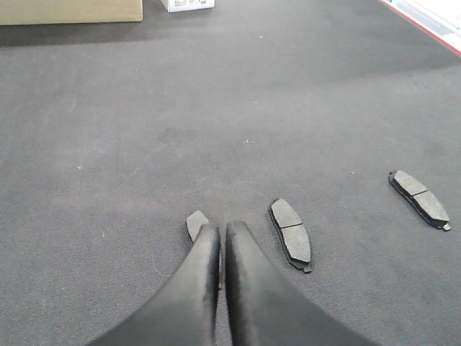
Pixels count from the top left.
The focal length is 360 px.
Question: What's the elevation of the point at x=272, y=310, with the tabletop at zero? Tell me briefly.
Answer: It's 0.329 m up.

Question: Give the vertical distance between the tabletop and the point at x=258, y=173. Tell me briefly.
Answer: Its height is 0.000 m.

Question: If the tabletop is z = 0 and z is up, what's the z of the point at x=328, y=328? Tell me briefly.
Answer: It's 0.333 m up.

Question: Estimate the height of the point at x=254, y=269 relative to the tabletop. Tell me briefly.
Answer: Its height is 0.318 m.

